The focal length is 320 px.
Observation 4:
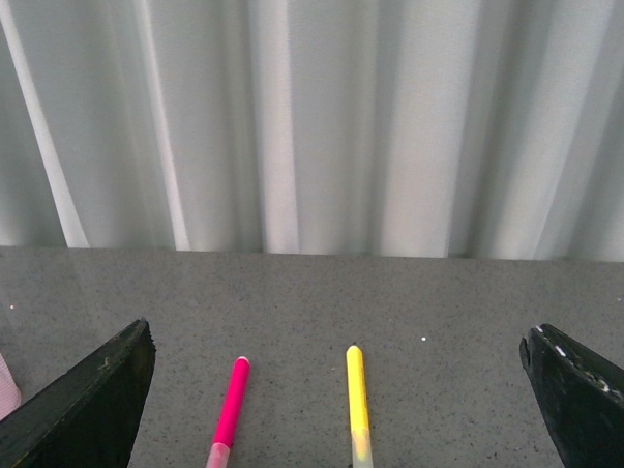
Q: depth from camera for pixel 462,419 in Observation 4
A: Depth: 12.6 inches.
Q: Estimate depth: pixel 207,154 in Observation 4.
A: That's 20.1 inches.
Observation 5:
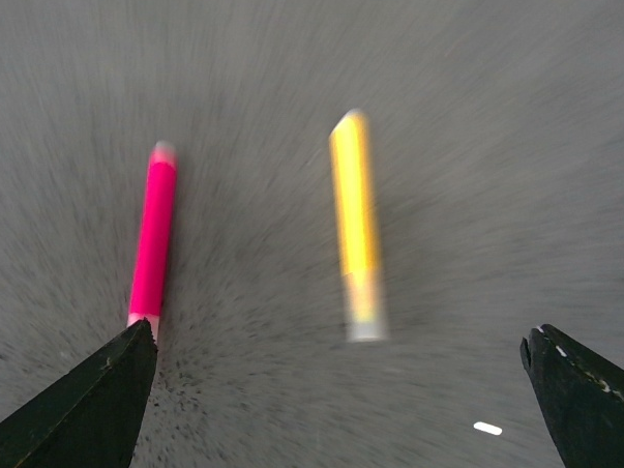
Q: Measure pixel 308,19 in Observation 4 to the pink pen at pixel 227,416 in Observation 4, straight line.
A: They're about 19.0 inches apart.
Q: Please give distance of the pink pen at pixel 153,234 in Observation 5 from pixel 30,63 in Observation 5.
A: That's roughly 6.9 inches.
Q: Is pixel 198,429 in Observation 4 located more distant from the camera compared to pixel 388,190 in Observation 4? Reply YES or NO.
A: NO
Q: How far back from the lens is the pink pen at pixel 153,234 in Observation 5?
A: 6.7 inches or so.
